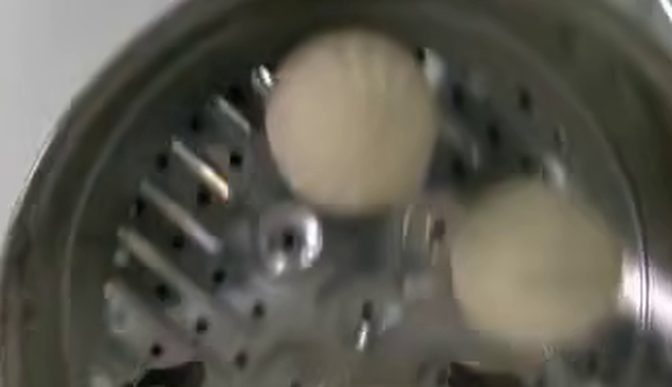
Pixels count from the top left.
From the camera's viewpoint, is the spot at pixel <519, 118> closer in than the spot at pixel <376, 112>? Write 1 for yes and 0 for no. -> 0
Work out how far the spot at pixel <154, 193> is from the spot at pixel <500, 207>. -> 157 millimetres
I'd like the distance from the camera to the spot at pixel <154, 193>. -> 291 millimetres
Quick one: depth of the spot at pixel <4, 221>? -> 425 millimetres
